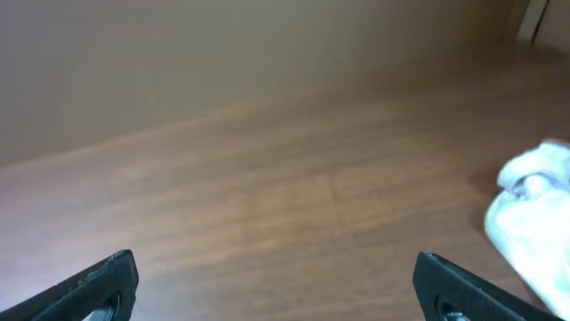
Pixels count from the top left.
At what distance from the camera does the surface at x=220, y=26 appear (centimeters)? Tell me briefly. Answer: Along the camera's viewing axis, the surface at x=220, y=26 is 52.0 centimeters out.
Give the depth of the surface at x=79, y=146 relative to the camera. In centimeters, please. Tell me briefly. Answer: Looking through the camera, the surface at x=79, y=146 is about 63.0 centimeters away.
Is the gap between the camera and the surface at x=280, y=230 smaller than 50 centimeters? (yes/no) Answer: yes
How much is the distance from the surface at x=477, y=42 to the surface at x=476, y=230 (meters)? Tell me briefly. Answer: Measured point to point, the surface at x=477, y=42 and the surface at x=476, y=230 are 0.506 meters apart.
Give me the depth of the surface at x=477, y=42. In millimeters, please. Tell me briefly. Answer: The depth of the surface at x=477, y=42 is 600 millimeters.
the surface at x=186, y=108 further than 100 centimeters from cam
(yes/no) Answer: no
